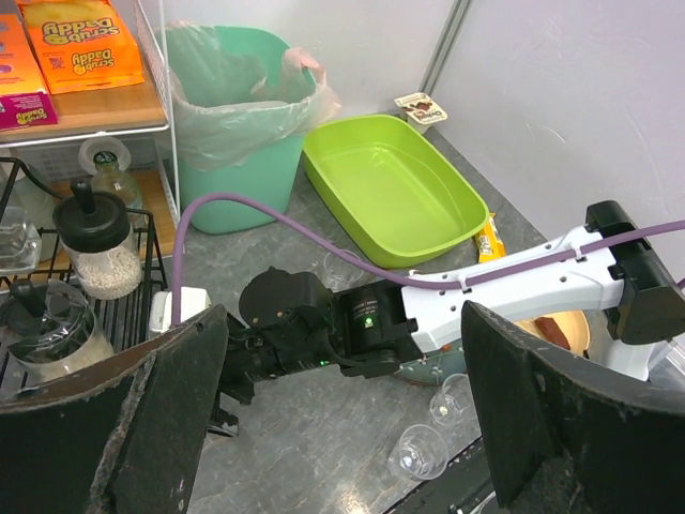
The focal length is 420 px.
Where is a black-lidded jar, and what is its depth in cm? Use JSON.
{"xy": [91, 220], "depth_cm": 38.7}
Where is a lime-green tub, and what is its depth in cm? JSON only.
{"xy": [400, 200], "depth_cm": 87.9}
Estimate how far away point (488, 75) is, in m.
0.96
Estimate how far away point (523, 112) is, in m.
0.92
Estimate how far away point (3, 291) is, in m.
0.57
